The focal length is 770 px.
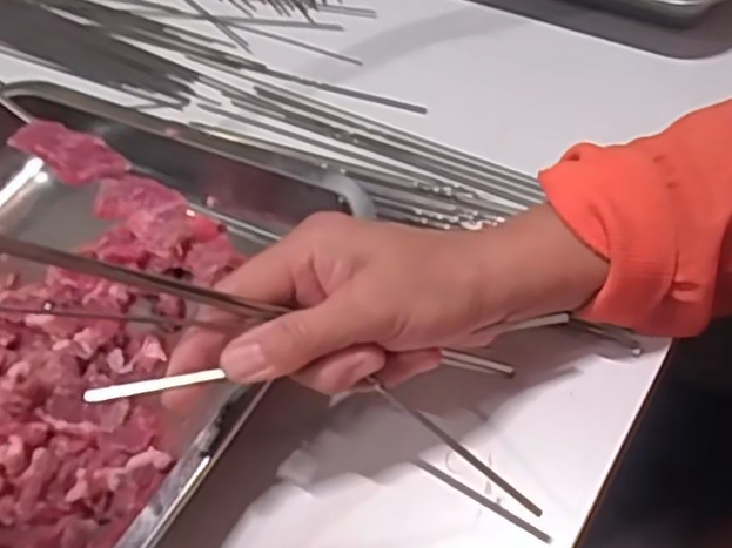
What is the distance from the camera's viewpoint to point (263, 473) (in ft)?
1.243

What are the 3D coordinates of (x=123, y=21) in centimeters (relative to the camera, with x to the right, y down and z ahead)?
(-17.6, -19.4, 64.0)

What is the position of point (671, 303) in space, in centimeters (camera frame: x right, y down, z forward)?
(13.9, 1.4, 33.1)

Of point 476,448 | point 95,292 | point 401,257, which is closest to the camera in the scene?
point 401,257

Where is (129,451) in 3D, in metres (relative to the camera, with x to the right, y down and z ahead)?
(-0.103, 0.081, 0.398)

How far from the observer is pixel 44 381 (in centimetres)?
30.5

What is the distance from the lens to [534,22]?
0.525m

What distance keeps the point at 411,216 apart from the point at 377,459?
142 millimetres

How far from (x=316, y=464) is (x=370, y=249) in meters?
0.118

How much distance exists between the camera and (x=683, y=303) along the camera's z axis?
0.329 m

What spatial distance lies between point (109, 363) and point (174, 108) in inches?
7.82

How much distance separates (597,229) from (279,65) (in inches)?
12.25

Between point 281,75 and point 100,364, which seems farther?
point 281,75

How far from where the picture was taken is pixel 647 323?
1.124ft

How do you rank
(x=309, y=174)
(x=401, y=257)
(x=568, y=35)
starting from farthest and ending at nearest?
(x=568, y=35), (x=309, y=174), (x=401, y=257)

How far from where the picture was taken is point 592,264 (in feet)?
1.055

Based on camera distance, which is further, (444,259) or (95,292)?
(95,292)

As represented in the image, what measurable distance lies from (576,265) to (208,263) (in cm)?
14.9

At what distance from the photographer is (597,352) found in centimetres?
36.1

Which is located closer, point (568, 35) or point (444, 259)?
point (444, 259)

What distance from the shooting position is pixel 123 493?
0.379 m

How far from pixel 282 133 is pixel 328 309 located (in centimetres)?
24.3

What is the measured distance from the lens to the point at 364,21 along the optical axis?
57.1cm
